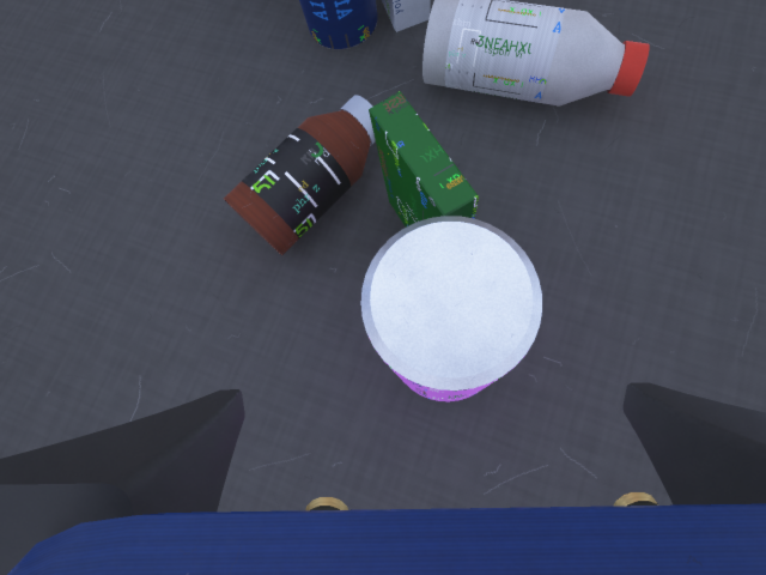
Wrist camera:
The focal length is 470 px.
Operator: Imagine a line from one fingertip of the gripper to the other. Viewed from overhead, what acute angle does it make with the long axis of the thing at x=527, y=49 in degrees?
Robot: 17
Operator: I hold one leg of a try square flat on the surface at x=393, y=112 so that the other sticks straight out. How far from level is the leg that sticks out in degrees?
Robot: 90
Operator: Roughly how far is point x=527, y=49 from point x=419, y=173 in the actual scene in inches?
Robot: 5
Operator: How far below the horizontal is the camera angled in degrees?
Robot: 73
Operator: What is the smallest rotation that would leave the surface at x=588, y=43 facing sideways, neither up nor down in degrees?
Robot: 57
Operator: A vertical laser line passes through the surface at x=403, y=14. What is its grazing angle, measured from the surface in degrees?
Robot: 0
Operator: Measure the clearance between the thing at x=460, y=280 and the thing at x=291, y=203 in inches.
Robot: 3
